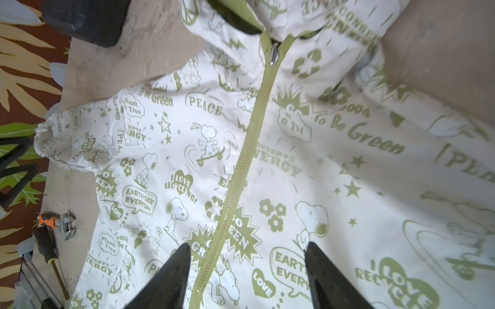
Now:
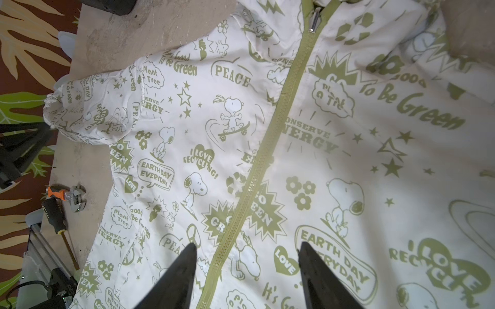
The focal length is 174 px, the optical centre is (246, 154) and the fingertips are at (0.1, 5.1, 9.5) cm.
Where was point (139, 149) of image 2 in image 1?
[124, 176]
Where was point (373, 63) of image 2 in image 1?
[324, 95]
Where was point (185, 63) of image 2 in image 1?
[162, 95]
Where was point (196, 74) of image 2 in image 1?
[172, 105]
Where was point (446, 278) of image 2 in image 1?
[404, 297]
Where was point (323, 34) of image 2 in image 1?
[282, 66]
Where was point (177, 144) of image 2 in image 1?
[159, 170]
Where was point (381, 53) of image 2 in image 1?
[329, 86]
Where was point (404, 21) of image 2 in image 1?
[346, 57]
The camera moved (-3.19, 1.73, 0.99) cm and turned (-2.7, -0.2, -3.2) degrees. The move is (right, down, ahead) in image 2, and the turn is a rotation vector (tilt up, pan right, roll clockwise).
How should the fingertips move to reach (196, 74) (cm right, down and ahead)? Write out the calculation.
In image 1: (172, 105)
Lens distortion: small
Corrected for the turn = (172, 105) rotated by (2.7, 0.2, 3.2) degrees = (175, 92)
Parallax in x = 175 - 196 = -21 px
Pixels from centre = 175 - 246 = -71 px
Depth = (focal length * move right - pixels from centre * move ahead) / parallax = (174 * (-3.19) - (-71) * 0.99) / (-21) = (-555.06 - (-70.29)) / (-21) = -484.77 / (-21) = 23.1 cm
Right of the camera ≈ -6.6 cm
Down from the camera ≈ -9.8 cm
Offset = (right, down, depth) - fingertips = (-6.6, -9.8, 23.1) - (0.1, 5.1, 9.5) = (-6.7, -14.9, 13.6) cm
Between the fingers? no
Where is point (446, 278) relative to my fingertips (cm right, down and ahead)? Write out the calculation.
In image 1: (404, 297)
Lens distortion: small
Corrected for the turn = (404, 297) rotated by (2.7, 0.2, 3.2) degrees = (391, 292)
Parallax in x = 391 - 446 = -55 px
Pixels from centre = 391 - 246 = 145 px
Depth = (focal length * move right - pixels from centre * move ahead) / parallax = (174 * (-3.19) - 145 * 0.99) / (-55) = (-555.06 - 143.55) / (-55) = -698.61 / (-55) = 12.7 cm
Right of the camera ≈ 14.7 cm
Down from the camera ≈ 8.6 cm
Offset = (right, down, depth) - fingertips = (14.7, 8.6, 12.7) - (0.1, 5.1, 9.5) = (14.6, 3.5, 3.2) cm
Between the fingers? no
